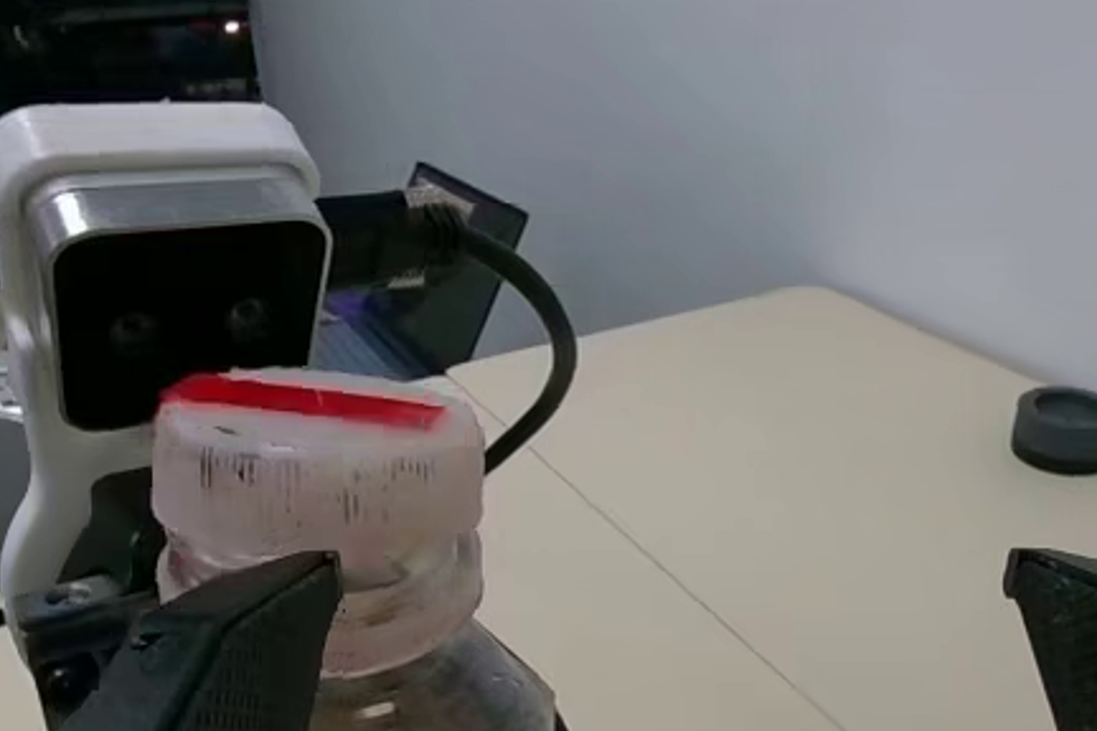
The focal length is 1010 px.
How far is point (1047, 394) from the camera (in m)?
0.637
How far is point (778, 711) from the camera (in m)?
0.446
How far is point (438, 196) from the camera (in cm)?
18.0
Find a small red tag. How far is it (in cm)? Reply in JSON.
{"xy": [206, 387], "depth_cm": 12.6}
